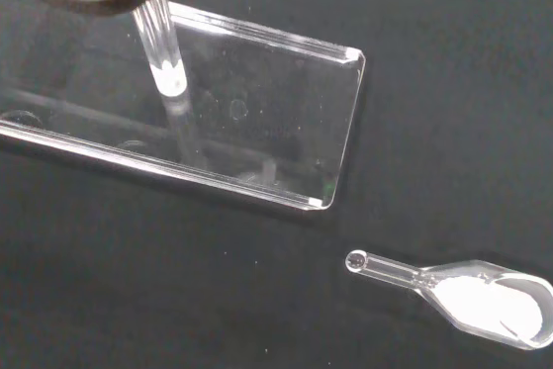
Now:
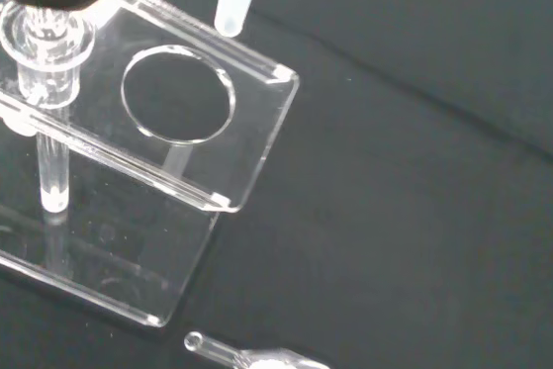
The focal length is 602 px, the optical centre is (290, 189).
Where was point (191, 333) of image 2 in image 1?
[352, 252]
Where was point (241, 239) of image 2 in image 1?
[399, 128]
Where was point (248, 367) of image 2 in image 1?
[433, 288]
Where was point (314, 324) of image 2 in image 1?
[512, 225]
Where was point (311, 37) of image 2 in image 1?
out of view
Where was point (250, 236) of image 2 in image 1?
[410, 122]
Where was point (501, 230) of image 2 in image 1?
out of view
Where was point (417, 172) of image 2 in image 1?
out of view
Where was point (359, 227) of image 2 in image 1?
out of view
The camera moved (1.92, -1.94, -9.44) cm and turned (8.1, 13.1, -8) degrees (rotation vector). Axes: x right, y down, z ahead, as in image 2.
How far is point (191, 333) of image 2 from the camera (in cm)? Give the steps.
Same point in image 1: (352, 252)
Lens distortion: small
With the camera's turn undone = (352, 252) rotated by (-8.1, -13.1, 8) degrees = (198, 339)
Parallax in x = 198 - 191 = 7 px, too small to triangulate
Estimated depth ≈ 39.8 cm
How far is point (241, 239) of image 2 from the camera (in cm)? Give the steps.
Same point in image 1: (399, 128)
Lens distortion: small
With the camera's turn undone = (399, 128) rotated by (-8.1, -13.1, 8) degrees = (262, 220)
Parallax in x = 262 - 241 = 21 px
Pixels from centre = 262 - 290 = -28 px
Depth = (focal length * move right - pixels from centre * move ahead) / parallax = (602 * 1.92 - (-28) * (-9.44)) / 21 = (1155.84 - 264.32) / 21 = 891.52 / 21 = 42.5 cm
